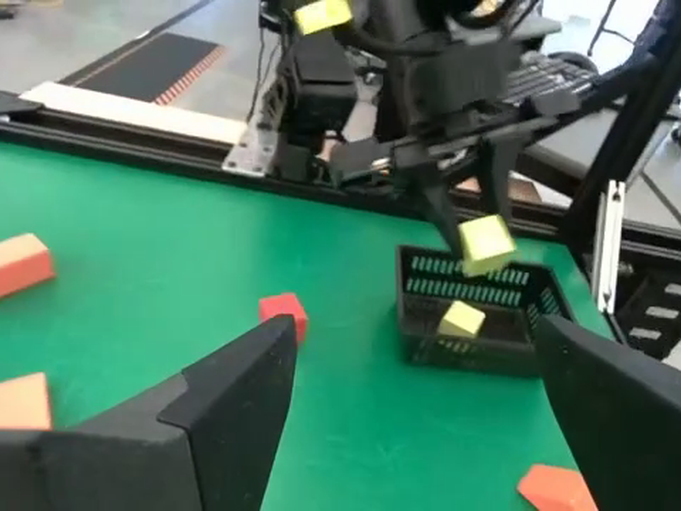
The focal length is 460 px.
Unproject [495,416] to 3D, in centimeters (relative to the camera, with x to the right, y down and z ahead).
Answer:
(12.5, 12.9, 35.8)

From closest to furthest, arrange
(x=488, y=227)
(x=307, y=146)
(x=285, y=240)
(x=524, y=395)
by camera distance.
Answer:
(x=488, y=227), (x=524, y=395), (x=285, y=240), (x=307, y=146)

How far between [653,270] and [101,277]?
0.64 metres

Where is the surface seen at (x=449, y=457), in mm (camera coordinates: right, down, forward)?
(79, 147, 326)

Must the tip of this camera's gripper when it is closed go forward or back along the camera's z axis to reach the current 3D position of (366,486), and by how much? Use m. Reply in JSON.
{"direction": "forward", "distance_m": 0.196}

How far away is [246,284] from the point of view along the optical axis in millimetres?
434

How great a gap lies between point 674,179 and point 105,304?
378.3cm

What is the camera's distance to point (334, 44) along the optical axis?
48.8 cm

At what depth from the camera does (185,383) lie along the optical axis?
2.84 inches

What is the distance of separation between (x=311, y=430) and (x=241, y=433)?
0.27 meters

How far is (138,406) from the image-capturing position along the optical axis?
0.216 feet

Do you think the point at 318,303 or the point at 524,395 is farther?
the point at 318,303

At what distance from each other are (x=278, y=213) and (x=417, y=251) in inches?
7.06

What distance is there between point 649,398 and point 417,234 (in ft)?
1.57

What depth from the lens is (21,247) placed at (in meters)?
0.38

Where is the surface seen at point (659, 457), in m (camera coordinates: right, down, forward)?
(0.046, 0.030, 0.063)

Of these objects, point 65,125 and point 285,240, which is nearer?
point 285,240

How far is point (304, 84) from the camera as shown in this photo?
18.81 inches

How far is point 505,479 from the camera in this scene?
0.32 meters

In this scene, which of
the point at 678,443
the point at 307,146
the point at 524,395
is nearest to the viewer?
the point at 678,443

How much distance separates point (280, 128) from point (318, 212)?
104 mm

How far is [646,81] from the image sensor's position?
17.50 inches

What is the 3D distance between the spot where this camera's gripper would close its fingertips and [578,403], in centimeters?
3.7

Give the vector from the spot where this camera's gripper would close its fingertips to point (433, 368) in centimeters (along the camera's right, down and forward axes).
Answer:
(6.1, 7.7, 28.0)

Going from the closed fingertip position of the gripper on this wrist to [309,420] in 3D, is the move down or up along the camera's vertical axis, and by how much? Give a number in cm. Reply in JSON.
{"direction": "down", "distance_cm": 10.0}

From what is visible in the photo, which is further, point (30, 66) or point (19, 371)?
point (30, 66)

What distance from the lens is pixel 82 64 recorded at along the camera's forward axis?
113.47 inches
